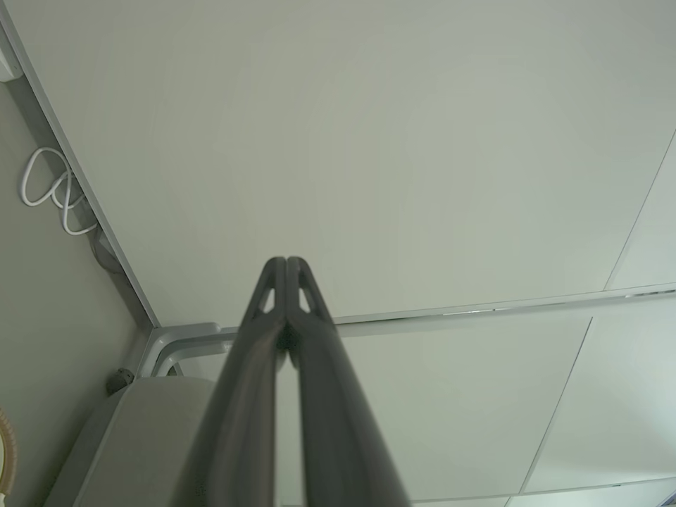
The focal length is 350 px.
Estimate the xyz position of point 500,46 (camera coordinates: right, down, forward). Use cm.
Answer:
(27.3, -34.9, 59.4)

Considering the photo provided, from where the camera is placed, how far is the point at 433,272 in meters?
0.868

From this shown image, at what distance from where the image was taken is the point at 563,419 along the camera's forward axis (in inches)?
50.39

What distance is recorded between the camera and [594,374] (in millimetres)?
1126

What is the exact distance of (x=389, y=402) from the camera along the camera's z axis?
3.802 feet

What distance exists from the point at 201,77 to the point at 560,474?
77.89 inches

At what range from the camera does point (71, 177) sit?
2.219ft

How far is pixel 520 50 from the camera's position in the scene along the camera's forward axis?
60.1 cm

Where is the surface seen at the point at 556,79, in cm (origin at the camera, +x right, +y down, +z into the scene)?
(38.7, -31.0, 63.6)

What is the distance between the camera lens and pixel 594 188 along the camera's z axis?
0.774 meters

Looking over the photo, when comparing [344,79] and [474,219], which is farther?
[474,219]

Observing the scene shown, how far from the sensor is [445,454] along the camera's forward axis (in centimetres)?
138.1

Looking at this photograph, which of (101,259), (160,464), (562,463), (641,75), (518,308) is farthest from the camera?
(562,463)

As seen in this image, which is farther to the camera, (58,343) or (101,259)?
(101,259)

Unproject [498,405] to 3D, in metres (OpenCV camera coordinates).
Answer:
(0.524, 0.503, 1.204)

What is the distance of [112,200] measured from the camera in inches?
26.27

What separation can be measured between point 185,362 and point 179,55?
82.4cm

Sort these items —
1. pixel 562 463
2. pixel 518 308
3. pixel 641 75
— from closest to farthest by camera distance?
pixel 641 75 → pixel 518 308 → pixel 562 463

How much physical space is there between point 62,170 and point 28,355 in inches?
15.24

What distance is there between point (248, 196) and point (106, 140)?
0.290m

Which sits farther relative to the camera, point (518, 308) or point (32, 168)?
point (518, 308)

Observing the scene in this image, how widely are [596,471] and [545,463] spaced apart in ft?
0.946

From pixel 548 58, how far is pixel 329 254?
54.9cm
